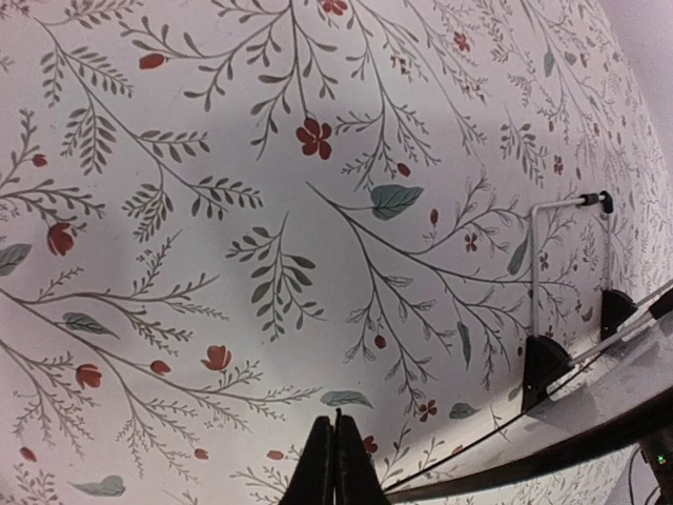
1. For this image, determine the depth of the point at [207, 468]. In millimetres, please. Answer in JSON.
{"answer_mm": 140}
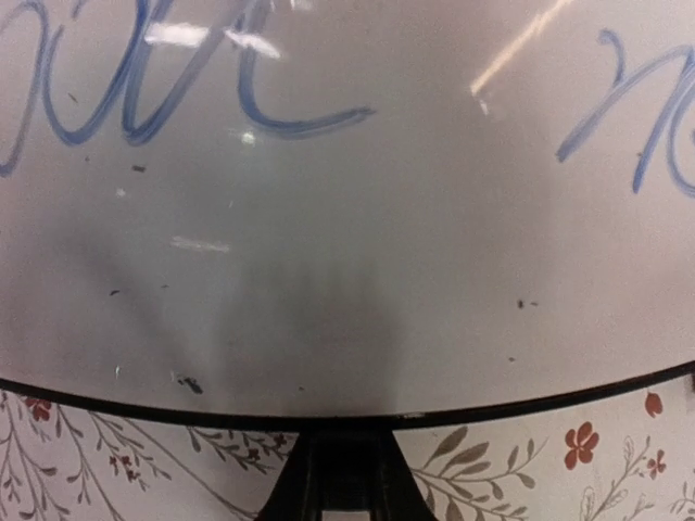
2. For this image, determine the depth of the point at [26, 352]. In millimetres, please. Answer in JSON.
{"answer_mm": 105}
